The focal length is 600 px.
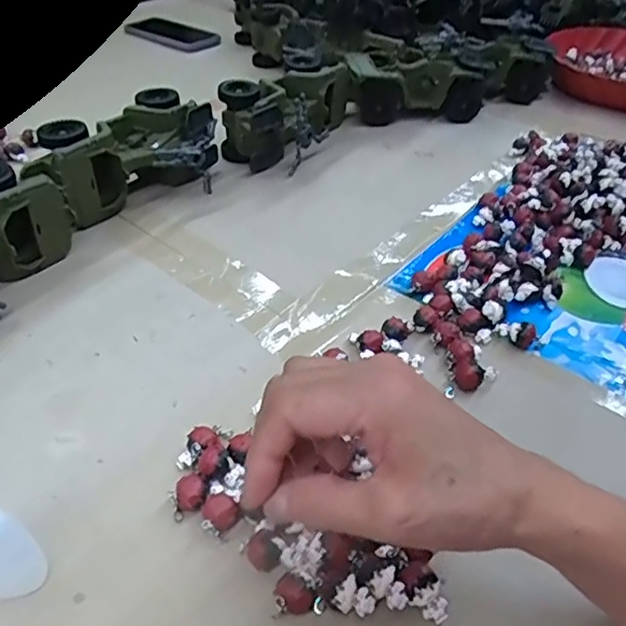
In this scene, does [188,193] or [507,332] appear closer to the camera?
[507,332]

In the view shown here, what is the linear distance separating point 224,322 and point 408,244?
0.651 ft

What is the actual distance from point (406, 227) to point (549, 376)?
21.7 centimetres

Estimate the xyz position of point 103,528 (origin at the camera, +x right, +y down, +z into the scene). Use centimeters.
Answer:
(-11.8, 12.2, 34.0)

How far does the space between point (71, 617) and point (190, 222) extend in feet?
1.212

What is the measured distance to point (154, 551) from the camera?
330 mm

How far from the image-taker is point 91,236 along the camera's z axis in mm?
560

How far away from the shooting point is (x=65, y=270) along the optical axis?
52.2 centimetres

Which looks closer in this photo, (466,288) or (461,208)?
(466,288)

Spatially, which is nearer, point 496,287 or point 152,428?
point 152,428

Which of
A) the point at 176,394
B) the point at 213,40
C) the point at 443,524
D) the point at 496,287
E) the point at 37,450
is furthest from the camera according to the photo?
the point at 213,40

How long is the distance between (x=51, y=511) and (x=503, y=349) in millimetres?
327

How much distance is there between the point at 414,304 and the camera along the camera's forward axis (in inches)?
19.51

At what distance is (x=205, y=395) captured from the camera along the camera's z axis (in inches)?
16.58

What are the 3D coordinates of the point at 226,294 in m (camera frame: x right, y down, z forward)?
(-0.072, -0.016, 0.505)

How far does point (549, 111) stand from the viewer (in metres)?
0.838

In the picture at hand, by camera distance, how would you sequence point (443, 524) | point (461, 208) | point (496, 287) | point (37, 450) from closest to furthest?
point (443, 524)
point (37, 450)
point (496, 287)
point (461, 208)

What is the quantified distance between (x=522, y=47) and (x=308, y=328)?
0.557 meters

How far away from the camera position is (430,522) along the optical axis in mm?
227

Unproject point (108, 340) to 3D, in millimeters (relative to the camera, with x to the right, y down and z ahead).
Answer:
(-156, 21, 458)

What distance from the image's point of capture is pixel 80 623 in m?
0.300

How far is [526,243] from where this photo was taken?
1.788ft

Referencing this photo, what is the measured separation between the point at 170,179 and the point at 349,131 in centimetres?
25.5
